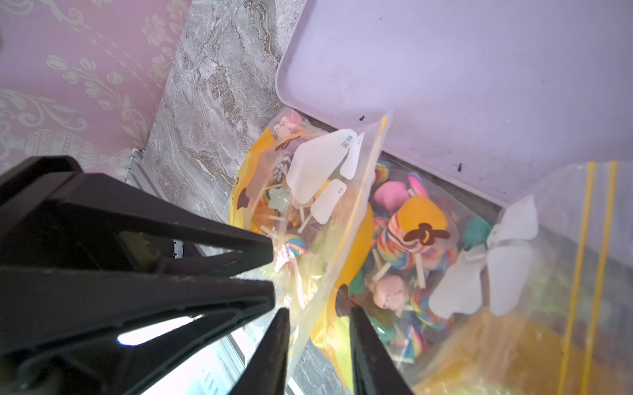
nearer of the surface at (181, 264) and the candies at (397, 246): the surface at (181, 264)
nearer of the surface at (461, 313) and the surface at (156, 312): the surface at (156, 312)
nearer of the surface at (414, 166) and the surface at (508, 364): the surface at (508, 364)
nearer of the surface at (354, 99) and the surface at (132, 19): the surface at (354, 99)
